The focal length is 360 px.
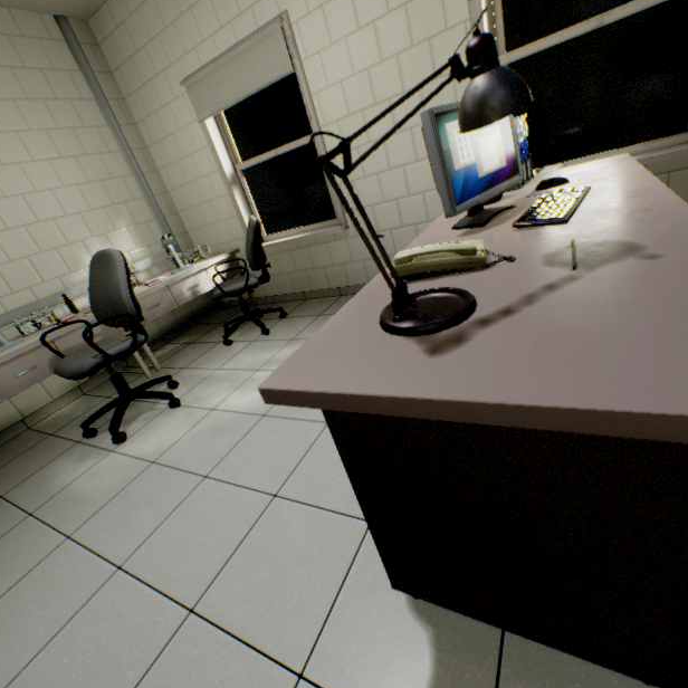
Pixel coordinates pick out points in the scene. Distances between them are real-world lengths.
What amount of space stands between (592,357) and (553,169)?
7.06ft

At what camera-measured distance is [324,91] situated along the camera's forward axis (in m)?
3.02

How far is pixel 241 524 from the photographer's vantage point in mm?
1574

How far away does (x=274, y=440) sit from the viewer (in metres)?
2.03

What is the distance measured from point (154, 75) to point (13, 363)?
3.13 m

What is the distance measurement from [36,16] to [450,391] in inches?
205

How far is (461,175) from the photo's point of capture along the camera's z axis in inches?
49.2

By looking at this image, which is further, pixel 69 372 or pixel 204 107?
pixel 204 107

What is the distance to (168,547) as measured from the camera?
5.20ft

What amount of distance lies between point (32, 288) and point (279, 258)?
2.32 meters

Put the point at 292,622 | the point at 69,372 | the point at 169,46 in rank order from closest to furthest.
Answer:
1. the point at 292,622
2. the point at 69,372
3. the point at 169,46

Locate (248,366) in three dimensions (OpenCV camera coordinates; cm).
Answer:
(-80, 19, 305)

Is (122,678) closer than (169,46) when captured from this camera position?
Yes

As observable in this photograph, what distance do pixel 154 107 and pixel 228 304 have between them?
7.68 feet

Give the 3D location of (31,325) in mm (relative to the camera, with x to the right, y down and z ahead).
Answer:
(-2844, -170, 3312)

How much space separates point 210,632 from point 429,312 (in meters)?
1.28

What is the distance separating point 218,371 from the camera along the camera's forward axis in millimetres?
3153

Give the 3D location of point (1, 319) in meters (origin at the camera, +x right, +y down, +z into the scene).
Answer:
(-2.92, -0.21, 3.11)

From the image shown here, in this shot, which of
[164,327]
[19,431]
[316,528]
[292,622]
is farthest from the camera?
[164,327]

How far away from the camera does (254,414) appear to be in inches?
92.1

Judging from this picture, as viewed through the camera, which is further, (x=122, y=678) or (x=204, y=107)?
(x=204, y=107)

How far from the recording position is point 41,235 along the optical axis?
3383 mm

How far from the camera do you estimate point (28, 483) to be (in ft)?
7.98
